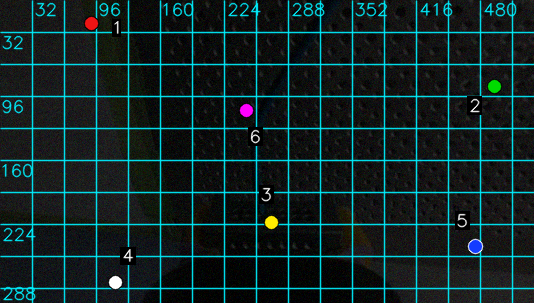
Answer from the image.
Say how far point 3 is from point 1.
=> 0.303 m
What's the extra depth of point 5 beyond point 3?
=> 0.298 m
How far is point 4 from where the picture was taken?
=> 0.644 m
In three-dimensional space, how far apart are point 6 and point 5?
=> 0.293 m
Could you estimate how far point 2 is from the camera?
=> 0.313 m
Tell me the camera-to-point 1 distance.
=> 0.339 m
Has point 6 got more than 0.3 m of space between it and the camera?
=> yes
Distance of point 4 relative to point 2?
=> 0.614 m
